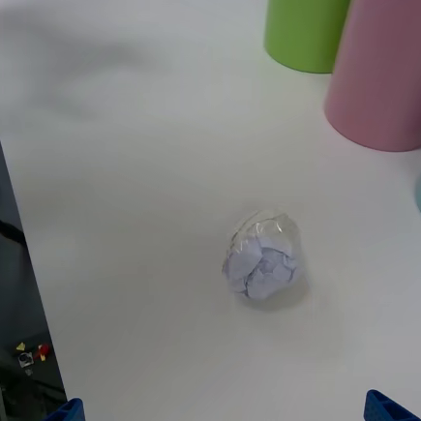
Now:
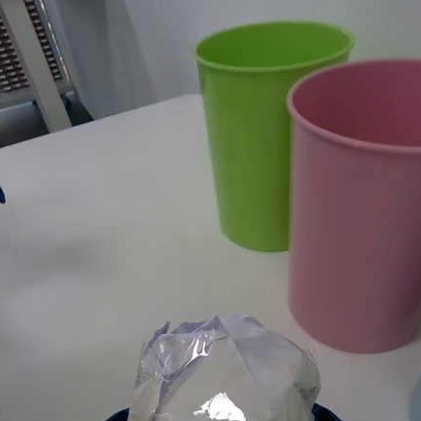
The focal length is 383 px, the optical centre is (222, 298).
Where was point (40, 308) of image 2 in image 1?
[99, 89]
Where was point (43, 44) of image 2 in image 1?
out of view
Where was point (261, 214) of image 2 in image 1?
[310, 26]
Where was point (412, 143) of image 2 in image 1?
out of view
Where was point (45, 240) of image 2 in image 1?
[93, 36]
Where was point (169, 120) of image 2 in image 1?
out of view
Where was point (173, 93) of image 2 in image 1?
out of view
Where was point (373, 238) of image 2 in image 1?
out of view
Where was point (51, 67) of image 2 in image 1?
out of view
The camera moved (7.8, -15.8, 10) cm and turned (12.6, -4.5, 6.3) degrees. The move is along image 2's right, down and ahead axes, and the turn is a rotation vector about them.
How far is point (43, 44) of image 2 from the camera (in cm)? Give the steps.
Same point in image 1: out of view, so can't triangulate
Estimated depth ≈ 294.0 cm
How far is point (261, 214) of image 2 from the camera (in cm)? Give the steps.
Same point in image 1: (310, 26)
Lens distortion: too large to triangulate
Estimated depth ≈ 46.0 cm
